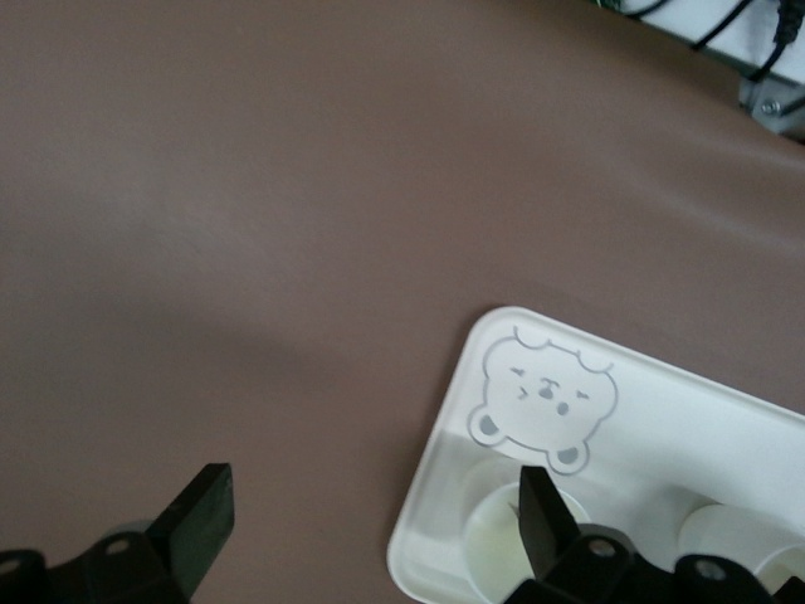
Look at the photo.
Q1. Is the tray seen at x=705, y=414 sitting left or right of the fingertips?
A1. From what I can see, right.

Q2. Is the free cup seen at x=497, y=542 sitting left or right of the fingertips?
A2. From what I can see, right.

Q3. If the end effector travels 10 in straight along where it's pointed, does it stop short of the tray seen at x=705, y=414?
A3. no

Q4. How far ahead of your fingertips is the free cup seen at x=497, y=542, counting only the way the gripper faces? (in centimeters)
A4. Around 10.0 cm forward.

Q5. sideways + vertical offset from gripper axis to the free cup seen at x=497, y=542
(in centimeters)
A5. Shift 6.1 cm right and 7.8 cm down.

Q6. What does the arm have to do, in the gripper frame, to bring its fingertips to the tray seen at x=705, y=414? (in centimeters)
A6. It's 23.2 cm right, 3.5 cm down and 19.4 cm forward.

